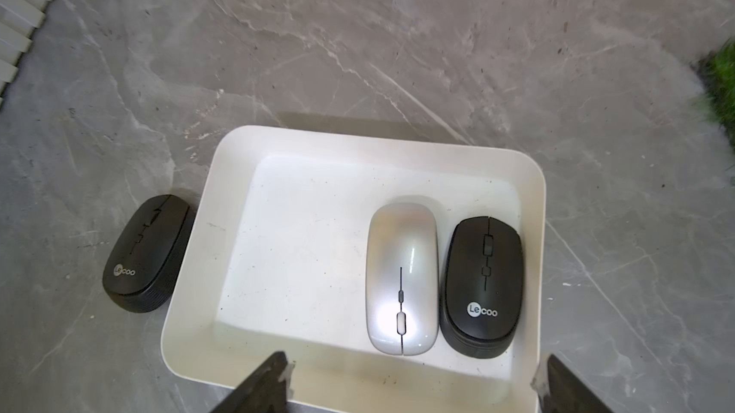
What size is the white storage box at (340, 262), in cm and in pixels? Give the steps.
True size ≈ 27.2 cm
Edges: (193, 228), (540, 308)
Apparent size = √((540 − 193)² + (308 − 228)²) = 356 px
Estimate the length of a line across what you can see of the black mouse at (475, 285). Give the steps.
True size ≈ 5.6 cm
Edges: (443, 280), (522, 294)
Apparent size = √((522 − 443)² + (294 − 280)²) = 80 px
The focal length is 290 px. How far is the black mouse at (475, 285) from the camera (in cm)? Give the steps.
Depth = focal length × true size ÷ apparent size = 290 × 5.6 ÷ 80 = 20.3 cm
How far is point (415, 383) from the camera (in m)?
0.23
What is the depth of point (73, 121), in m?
0.32
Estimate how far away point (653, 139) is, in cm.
24.8
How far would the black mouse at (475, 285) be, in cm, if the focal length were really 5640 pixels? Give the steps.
Depth = focal length × true size ÷ apparent size = 5640 × 5.6 ÷ 80 = 394.8 cm
